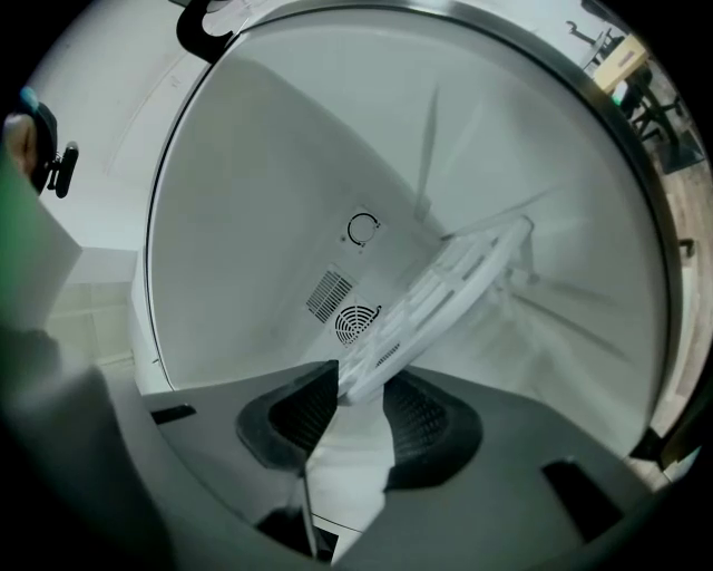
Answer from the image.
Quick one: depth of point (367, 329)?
249 mm
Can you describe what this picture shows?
A gripper with black padded fingers holds a white slatted rack inside a white, smooth-walled compartment with vents, with part of a room visible around the edges.
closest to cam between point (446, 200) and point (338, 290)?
point (446, 200)
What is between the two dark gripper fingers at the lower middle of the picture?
a white slatted rack
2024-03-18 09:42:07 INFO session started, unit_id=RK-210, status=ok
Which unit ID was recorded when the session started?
The recorded unit ID was RK-210.
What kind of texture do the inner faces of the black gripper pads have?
a bumpy, grid-like texture
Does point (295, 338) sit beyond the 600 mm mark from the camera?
no
